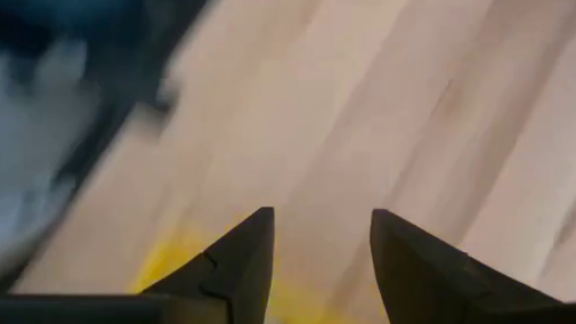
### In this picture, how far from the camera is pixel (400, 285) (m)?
Somewhere near 0.080 m.

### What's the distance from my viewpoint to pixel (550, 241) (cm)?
Close to 19.4 cm.

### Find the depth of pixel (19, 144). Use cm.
About 21.2 cm from the camera.

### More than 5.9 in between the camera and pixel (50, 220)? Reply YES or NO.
YES

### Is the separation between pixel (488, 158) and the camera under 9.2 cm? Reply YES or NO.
NO

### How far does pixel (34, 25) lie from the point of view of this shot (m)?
About 0.222 m from the camera.

